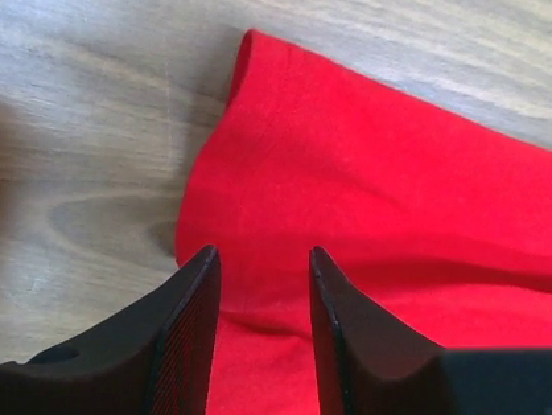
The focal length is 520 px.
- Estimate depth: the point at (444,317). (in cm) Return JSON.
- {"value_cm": 21.9}
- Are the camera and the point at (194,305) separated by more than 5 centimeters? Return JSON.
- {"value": true}
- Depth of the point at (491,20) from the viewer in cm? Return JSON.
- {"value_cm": 20.3}
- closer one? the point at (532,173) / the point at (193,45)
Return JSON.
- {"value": "point at (193,45)"}
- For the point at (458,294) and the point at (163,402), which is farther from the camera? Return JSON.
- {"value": "point at (458,294)"}
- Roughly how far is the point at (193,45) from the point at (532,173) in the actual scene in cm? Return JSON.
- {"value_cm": 14.9}
